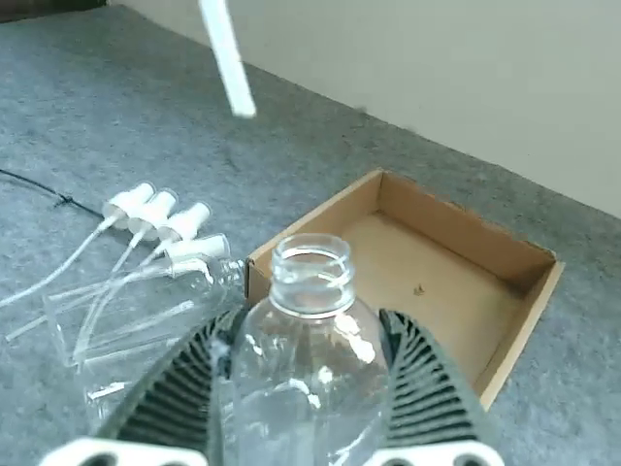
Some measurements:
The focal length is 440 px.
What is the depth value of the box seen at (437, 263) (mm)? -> 337 millimetres.
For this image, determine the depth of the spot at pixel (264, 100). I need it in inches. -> Somewhere near 19.7 inches.
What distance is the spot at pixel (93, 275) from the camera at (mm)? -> Around 286 millimetres.
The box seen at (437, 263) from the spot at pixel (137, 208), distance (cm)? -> It's about 22.6 centimetres.
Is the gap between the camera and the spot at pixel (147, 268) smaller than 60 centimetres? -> yes
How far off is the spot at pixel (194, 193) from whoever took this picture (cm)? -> It's about 36.2 centimetres away.
